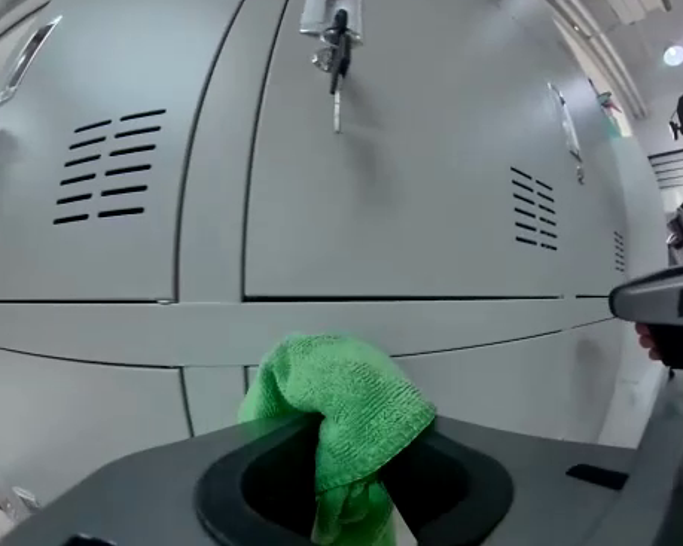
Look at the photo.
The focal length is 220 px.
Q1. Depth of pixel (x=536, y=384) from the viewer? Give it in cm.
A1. 14.8

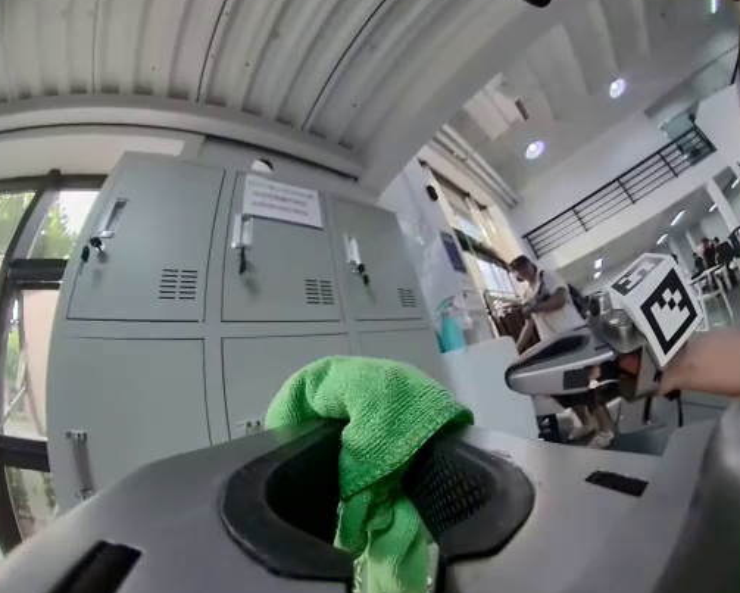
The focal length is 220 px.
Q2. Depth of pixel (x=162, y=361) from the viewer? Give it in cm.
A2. 27.4

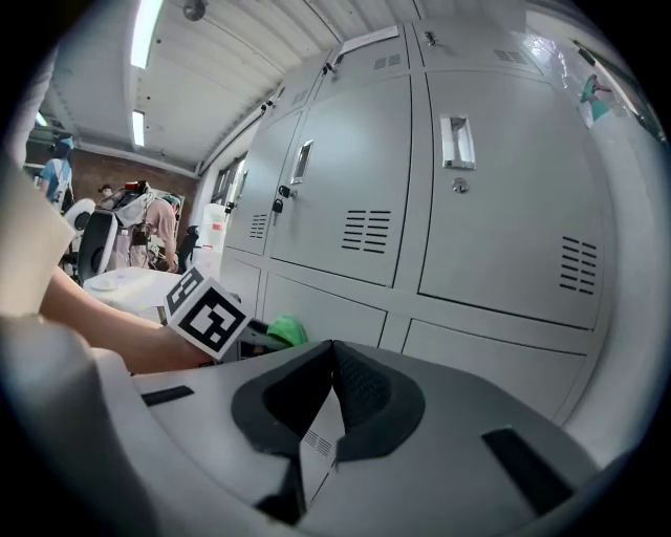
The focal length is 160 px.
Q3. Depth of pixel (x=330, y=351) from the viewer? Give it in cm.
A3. 10.0

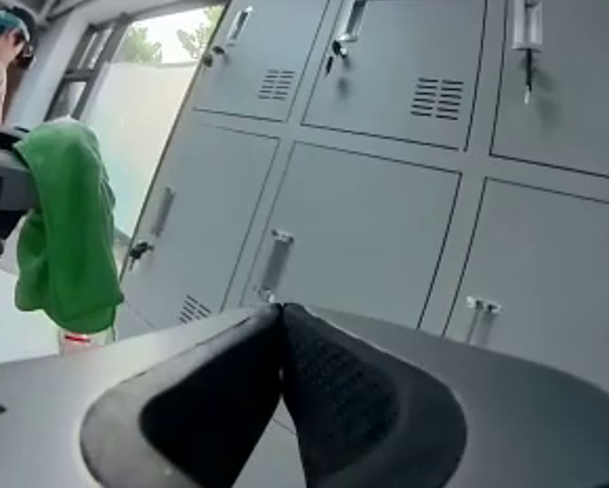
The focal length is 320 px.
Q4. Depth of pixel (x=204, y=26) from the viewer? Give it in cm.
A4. 188.6

